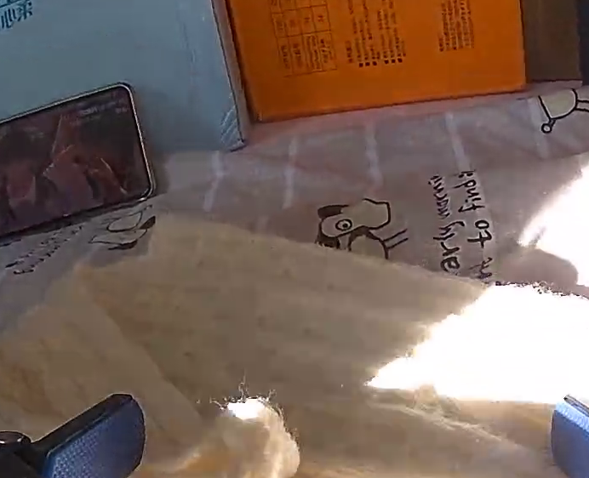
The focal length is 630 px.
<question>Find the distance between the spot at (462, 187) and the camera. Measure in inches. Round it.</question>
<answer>10 in</answer>
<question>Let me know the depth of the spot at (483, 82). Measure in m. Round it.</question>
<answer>0.41 m</answer>
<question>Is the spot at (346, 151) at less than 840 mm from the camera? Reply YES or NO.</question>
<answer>YES</answer>
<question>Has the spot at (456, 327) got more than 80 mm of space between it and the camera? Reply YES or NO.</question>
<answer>YES</answer>
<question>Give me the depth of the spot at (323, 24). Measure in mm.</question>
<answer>410 mm</answer>
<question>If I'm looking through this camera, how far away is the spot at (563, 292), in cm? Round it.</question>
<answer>20 cm</answer>
